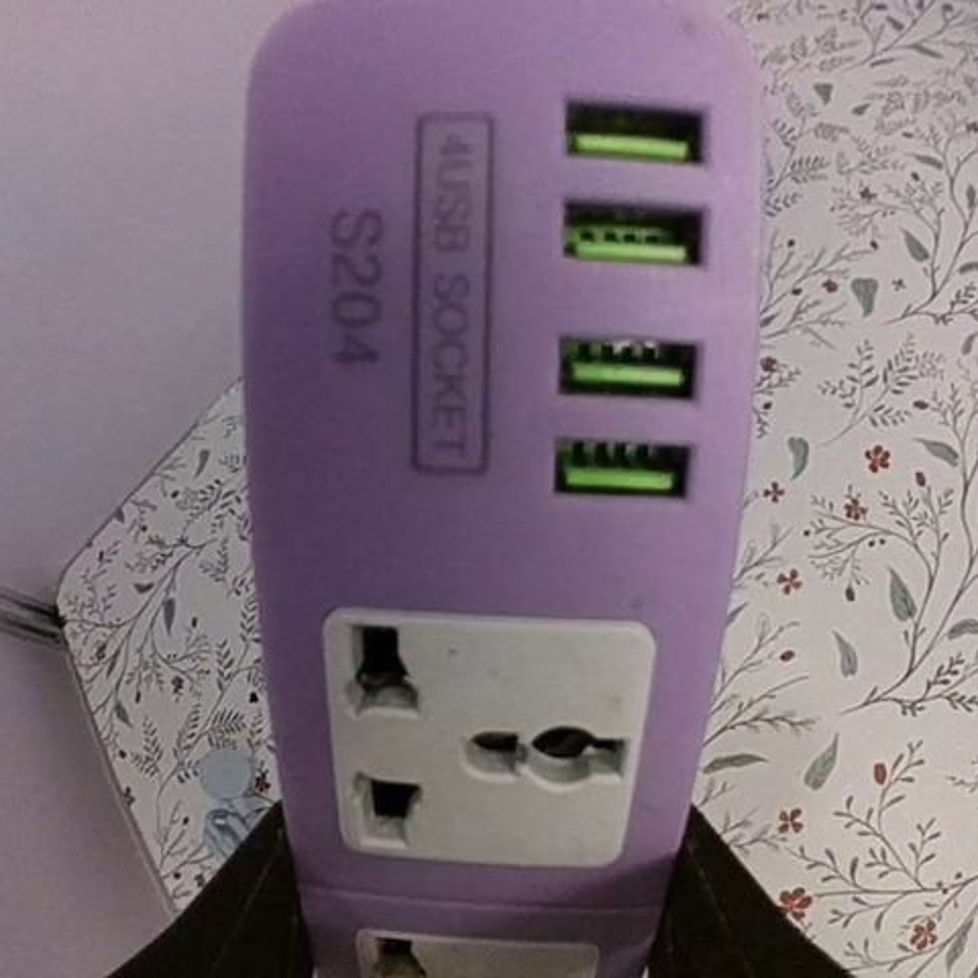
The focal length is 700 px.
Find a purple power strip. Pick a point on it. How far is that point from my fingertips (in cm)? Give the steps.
Where the fingertips would meet: at (478, 838), depth ≈ 9.3 cm
Purple power strip: at (412, 164), depth ≈ 5.8 cm
Ahead = object depth - fingertip depth = 5.8 - 9.3 = -3.5 cm
Right of the fingertips ≈ -0.6 cm
Down from the fingertips ≈ -8.1 cm
Distance = sqrt(ahead^2 + right^2 + down^2) = sqrt((-3.5)^2 + (-0.6)^2 + (-8.1)^2) = 8.8 cm
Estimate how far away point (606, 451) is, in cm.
6.5
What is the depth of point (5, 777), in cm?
42.4
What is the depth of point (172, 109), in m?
0.405
